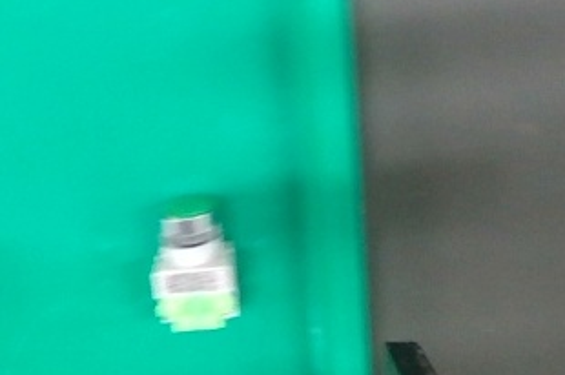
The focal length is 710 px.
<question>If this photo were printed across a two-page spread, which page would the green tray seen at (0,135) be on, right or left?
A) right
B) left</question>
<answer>B</answer>
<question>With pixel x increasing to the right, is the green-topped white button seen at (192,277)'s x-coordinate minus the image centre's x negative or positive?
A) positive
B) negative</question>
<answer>B</answer>
